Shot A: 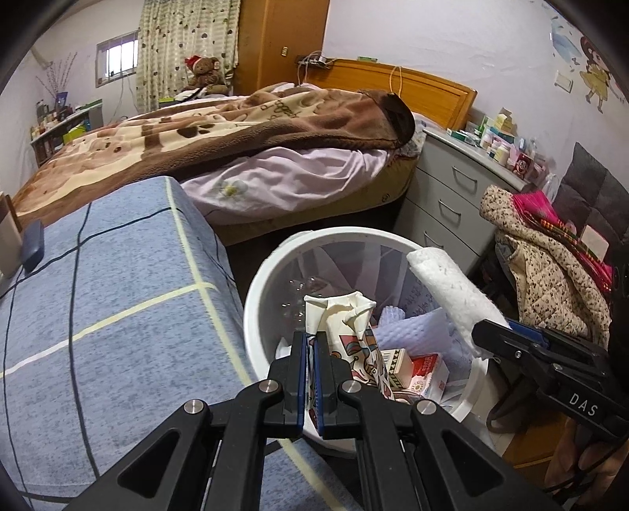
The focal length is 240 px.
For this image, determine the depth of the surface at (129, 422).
Maybe 119 mm.
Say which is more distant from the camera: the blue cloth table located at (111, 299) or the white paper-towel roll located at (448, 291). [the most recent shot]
It's the blue cloth table.
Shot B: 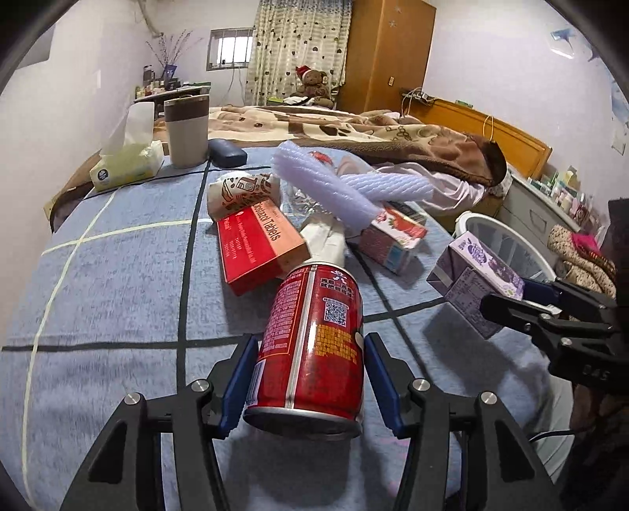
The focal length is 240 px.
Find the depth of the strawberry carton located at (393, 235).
The camera is 220 mm from the strawberry carton located at (393, 235).
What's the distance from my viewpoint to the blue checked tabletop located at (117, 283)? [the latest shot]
Around 170 mm.
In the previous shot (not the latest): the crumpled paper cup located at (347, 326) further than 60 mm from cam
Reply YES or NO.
YES
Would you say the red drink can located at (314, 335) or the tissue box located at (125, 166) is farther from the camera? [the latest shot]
The tissue box.
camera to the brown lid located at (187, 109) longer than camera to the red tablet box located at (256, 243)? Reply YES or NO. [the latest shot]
YES
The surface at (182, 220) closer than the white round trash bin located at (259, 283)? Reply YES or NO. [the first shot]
NO
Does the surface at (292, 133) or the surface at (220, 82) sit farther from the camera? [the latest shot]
Probably the surface at (220, 82).
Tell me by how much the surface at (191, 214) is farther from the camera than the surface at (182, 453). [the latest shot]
Something like 213 mm.
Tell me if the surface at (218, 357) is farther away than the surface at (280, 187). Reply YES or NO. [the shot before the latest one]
NO
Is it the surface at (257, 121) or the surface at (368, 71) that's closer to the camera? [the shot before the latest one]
That's the surface at (257, 121).
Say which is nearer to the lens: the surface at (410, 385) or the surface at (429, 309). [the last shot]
That's the surface at (410, 385).
